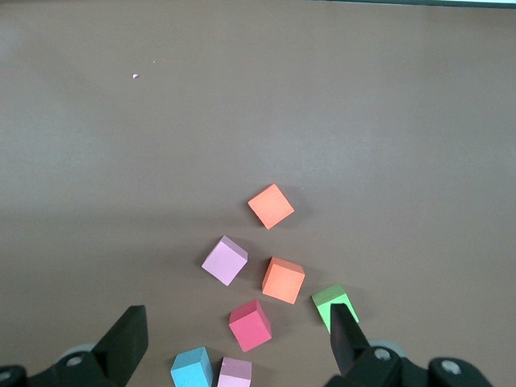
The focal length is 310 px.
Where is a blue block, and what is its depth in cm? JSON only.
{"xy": [190, 371], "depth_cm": 57.6}
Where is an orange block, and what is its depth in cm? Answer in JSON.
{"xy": [284, 278], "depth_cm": 56.0}
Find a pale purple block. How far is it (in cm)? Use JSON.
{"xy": [226, 260], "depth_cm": 55.6}
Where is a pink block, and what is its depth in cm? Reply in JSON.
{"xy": [250, 324], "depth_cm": 57.0}
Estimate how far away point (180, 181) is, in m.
0.615
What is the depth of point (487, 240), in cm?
61.2
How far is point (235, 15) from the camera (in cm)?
59.5
